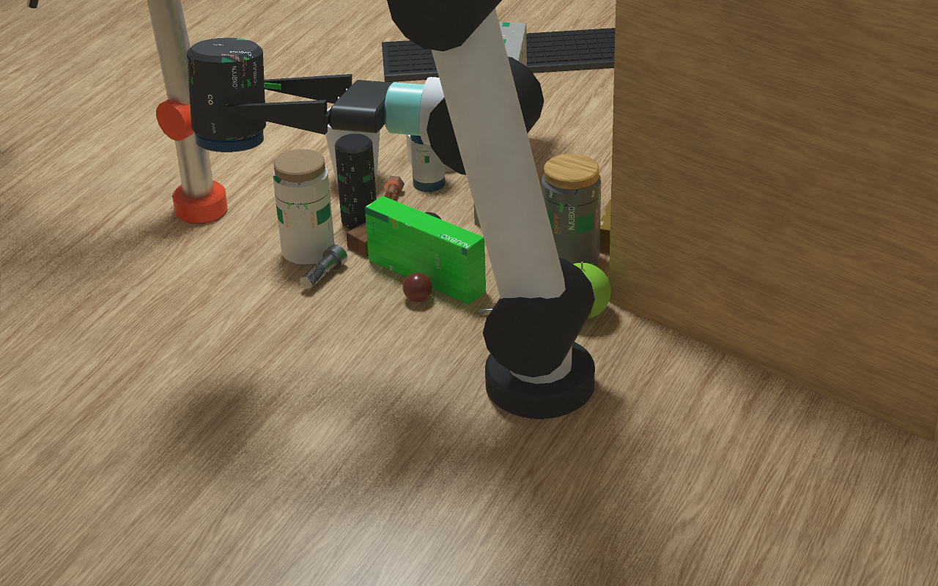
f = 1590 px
Question: Tell me the distance from the viewpoint to the spot at (x=533, y=315).
Answer: About 1.84 metres from the camera.

Question: For this image, determine the depth of the ball located at (x=417, y=287).
Answer: Close to 2.11 metres.

Question: Is the can located at (x=355, y=177) more than 5 metres from where the picture was taken? (Y/N)
Answer: N

Question: In three-dimensional space, how far apart are the jar located at (x=303, y=206) and the bolt located at (x=393, y=187)?
Answer: Straight line: 0.23 metres.

Question: What distance is there between the spot at (x=693, y=78) and the spot at (x=533, y=315)?
Answer: About 0.33 metres apart.

Question: what's the real distance the spot at (x=307, y=360) to the ball located at (x=417, y=287)
Answer: The distance is about 0.18 metres.

Question: The spot at (x=349, y=199) from the can located at (x=355, y=177), distance?
Answer: That's roughly 0.04 metres.

Question: Are the camera and the jar located at (x=303, y=206) separated by more than 4 metres? (Y/N)
Answer: N

